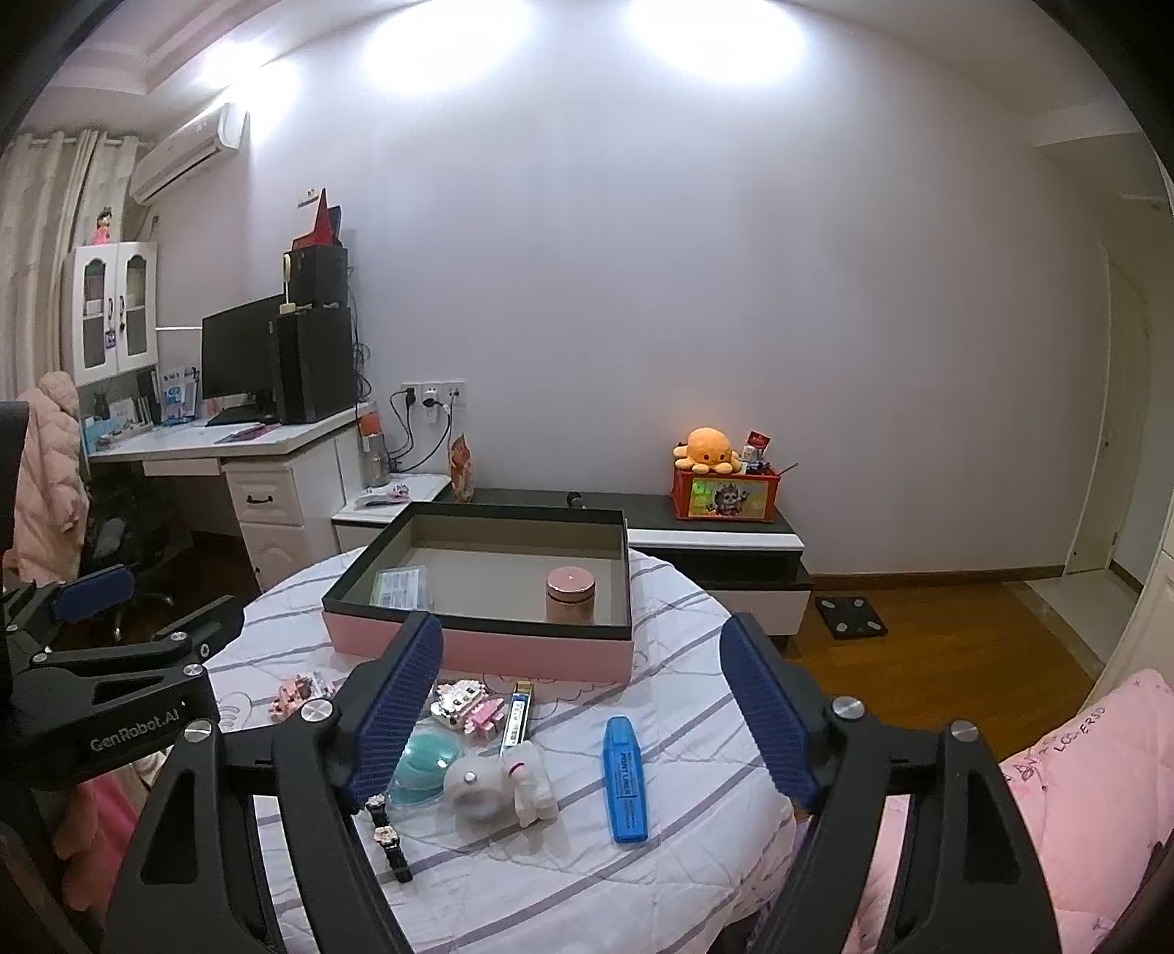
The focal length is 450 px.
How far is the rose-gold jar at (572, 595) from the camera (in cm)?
41.1
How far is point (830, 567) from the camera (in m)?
1.657
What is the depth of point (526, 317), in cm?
139.6
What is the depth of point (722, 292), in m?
1.320
